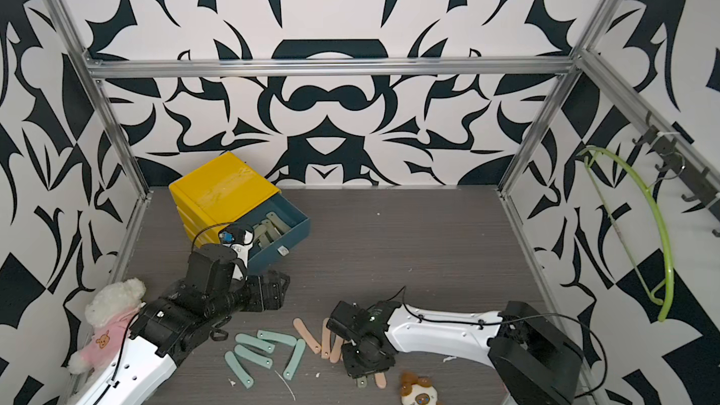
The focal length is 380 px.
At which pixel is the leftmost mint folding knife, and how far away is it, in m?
(247, 381), 0.847 m
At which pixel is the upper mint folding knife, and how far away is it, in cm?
(242, 339), 90.7 cm
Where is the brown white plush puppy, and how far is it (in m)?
(419, 394), 0.804 m
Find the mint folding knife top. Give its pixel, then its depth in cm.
(289, 341), 90.8 cm
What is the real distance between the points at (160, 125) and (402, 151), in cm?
71.6
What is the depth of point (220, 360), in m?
0.880
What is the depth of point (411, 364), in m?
0.878
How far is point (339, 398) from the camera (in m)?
0.836
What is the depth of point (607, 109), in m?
0.852
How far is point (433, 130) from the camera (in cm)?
112.3
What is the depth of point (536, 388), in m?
0.450
